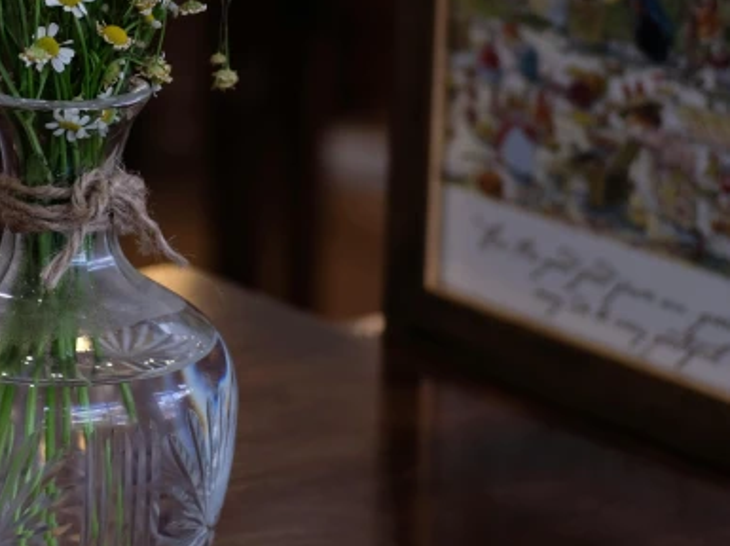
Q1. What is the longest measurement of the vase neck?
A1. 52 millimeters

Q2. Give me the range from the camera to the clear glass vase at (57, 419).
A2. 1007 millimeters

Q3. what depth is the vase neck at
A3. 1010 millimeters

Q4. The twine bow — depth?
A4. 1006 millimeters

